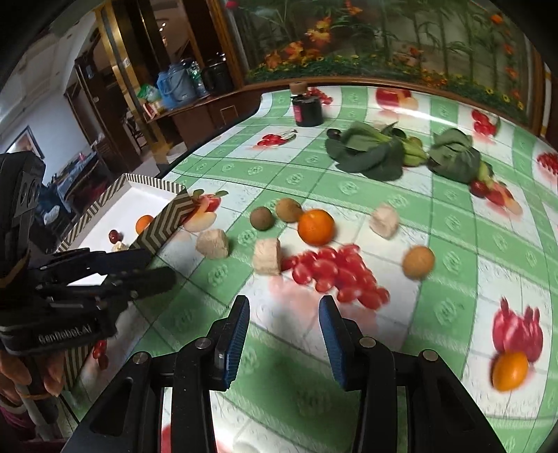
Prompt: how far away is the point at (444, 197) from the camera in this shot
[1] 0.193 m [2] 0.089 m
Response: 1

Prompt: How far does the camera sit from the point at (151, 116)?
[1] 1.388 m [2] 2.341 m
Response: 1

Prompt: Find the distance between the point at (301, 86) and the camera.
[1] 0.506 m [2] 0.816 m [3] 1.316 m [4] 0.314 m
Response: 4

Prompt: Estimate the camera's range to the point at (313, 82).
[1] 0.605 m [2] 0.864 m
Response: 2

